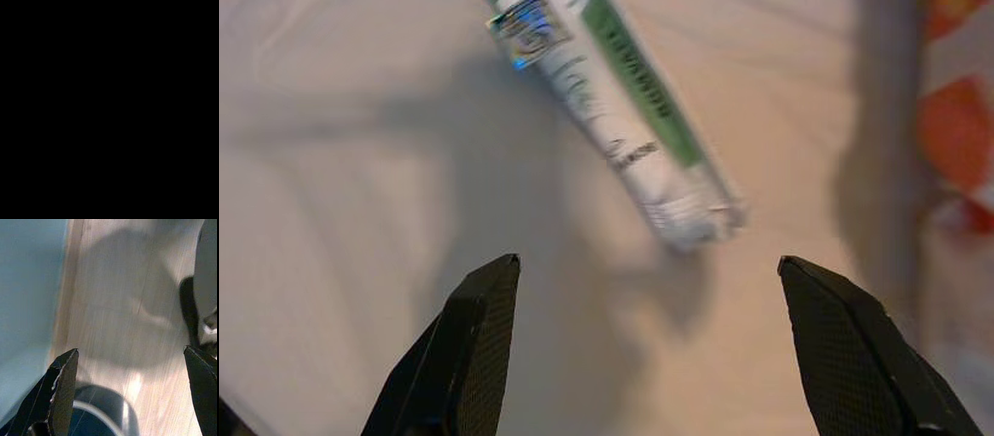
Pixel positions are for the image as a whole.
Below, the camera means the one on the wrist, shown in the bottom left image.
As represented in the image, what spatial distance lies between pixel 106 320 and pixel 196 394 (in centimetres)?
47.7

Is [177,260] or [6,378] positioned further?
[177,260]

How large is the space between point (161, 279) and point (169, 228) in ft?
0.395

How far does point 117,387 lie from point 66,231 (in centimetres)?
40.0

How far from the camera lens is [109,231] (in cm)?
53.7

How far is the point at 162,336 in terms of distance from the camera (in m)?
0.544

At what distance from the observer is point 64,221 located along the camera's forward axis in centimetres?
44.3

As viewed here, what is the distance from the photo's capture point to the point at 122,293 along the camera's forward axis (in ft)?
1.811

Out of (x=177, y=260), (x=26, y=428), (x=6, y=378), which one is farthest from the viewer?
(x=177, y=260)

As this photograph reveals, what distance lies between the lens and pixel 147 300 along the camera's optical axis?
0.541 metres

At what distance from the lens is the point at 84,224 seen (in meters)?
0.512

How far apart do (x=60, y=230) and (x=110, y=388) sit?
401 millimetres

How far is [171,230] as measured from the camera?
1.640 feet

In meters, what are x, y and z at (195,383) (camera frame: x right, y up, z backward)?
(0.040, -0.026, -0.099)

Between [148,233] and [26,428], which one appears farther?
[148,233]

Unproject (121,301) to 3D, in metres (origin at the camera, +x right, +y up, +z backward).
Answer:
(0.034, 0.066, -0.555)

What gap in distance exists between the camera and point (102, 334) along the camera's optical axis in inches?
22.73

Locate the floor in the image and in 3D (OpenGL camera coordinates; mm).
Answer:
[124, 315], at (41, 32, -558)
